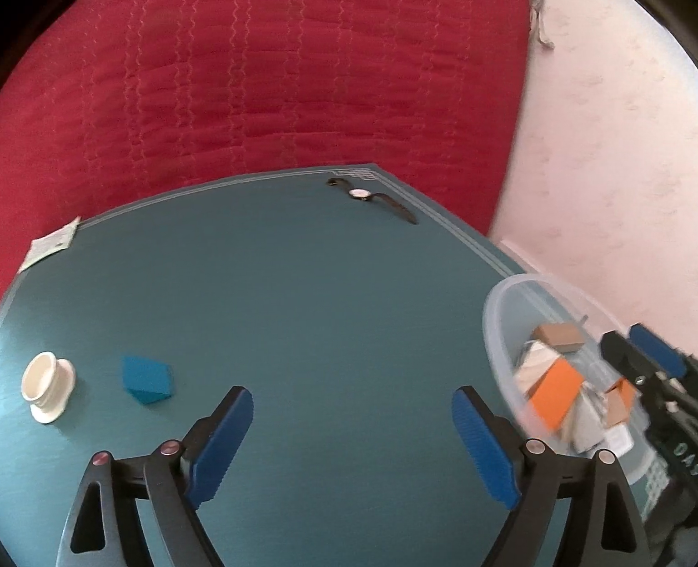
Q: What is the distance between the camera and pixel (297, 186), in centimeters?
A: 45 cm
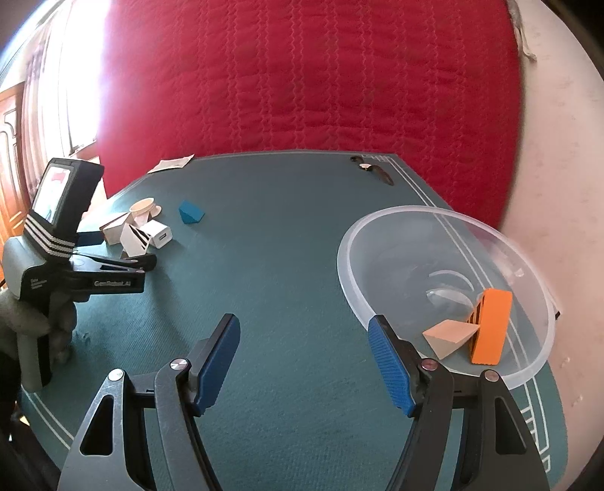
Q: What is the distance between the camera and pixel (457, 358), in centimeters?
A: 14 cm
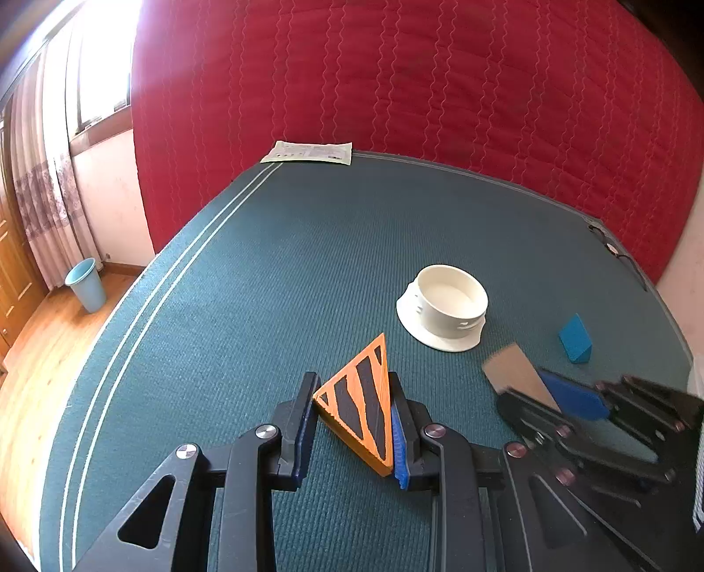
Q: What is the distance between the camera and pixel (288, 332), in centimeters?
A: 16 cm
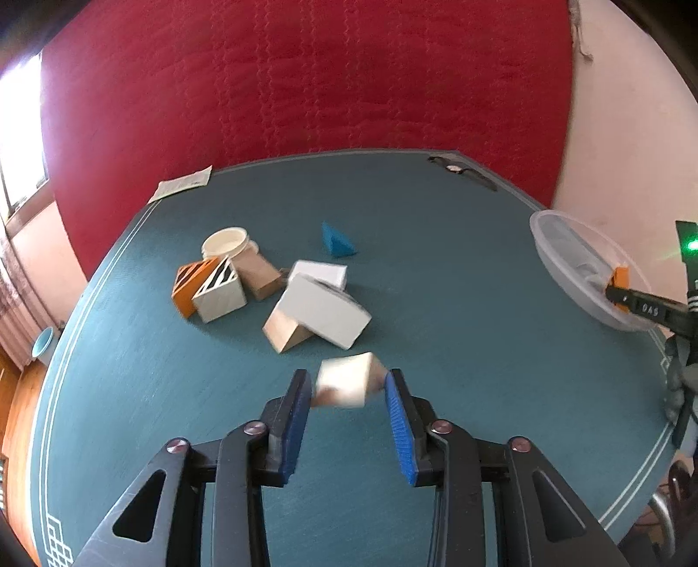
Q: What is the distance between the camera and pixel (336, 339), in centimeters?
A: 19 cm
